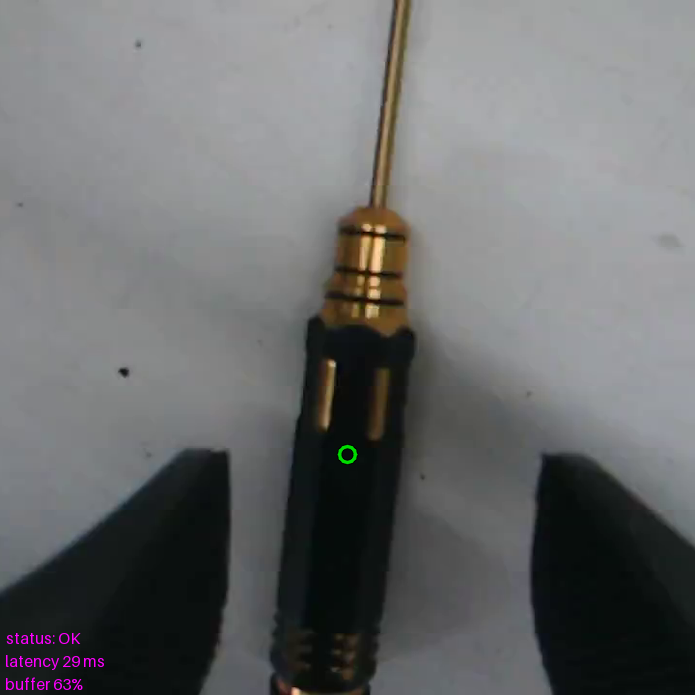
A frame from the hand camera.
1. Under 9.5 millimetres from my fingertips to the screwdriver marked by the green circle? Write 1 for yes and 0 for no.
0
